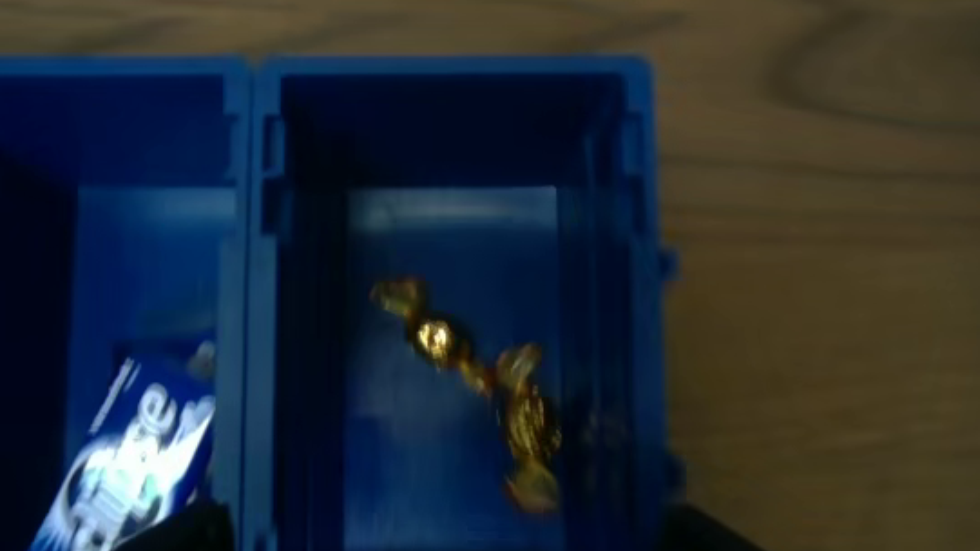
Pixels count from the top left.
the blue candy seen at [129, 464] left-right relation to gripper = left
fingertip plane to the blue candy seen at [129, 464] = 5.3 centimetres
